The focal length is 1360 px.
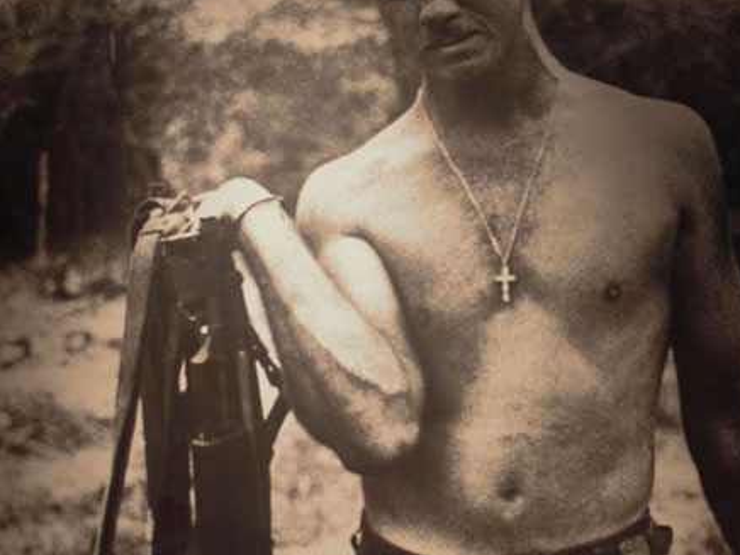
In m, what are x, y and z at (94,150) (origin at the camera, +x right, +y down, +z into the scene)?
(-0.50, -0.23, 2.52)

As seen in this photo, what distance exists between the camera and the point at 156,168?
2.52 metres

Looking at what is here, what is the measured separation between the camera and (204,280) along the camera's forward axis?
97.9 inches

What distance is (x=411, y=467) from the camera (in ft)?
8.02

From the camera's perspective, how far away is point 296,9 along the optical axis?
253cm

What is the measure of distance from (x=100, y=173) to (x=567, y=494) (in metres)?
1.02

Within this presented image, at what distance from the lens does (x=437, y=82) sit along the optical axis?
253 cm

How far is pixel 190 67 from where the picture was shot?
2.52 metres

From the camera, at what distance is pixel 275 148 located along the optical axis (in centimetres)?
252

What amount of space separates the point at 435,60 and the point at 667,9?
0.46 metres

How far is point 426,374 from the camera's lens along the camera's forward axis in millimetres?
2451

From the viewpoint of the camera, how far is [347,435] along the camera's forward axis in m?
2.46

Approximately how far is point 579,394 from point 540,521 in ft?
0.79

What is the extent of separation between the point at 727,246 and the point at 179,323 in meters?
1.03

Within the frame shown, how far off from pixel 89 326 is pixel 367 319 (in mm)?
501

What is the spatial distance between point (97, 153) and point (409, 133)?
0.57 m

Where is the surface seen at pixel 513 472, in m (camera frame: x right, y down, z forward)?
(0.26, 0.35, 2.44)

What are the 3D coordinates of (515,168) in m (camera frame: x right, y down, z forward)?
(0.27, -0.20, 2.51)
